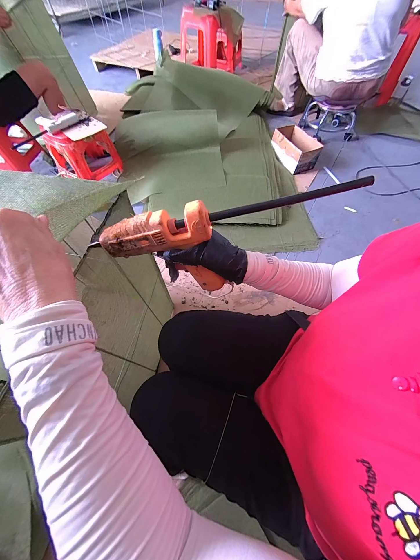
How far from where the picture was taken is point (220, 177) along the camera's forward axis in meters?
1.129

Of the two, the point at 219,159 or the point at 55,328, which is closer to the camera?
the point at 55,328

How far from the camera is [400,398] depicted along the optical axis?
172mm

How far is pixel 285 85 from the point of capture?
1.467m

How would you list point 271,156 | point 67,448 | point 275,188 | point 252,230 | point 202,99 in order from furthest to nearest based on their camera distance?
point 202,99
point 271,156
point 275,188
point 252,230
point 67,448

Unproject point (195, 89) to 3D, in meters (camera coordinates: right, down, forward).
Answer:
(-0.108, -1.378, 1.468)

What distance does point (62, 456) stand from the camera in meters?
0.131

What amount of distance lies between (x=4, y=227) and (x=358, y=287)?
0.398 metres

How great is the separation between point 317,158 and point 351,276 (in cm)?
127.3

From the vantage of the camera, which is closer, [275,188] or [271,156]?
[275,188]

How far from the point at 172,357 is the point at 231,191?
96.9cm

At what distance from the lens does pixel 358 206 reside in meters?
1.149

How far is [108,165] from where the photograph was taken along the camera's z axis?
1.210 meters

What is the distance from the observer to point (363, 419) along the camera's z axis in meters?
0.181

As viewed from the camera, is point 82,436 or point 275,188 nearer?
point 82,436

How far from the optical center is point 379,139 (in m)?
1.465

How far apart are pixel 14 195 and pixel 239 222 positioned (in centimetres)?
84.0

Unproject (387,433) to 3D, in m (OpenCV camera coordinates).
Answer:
(0.141, 0.121, 0.161)

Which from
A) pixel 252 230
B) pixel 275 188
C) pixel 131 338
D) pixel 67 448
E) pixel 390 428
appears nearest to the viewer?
pixel 67 448

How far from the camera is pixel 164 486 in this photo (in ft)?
0.532

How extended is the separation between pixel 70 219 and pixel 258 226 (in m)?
0.900

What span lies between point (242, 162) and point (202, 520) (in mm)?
1392

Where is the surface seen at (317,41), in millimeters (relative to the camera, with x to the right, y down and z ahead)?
(622, -1379, 1176)
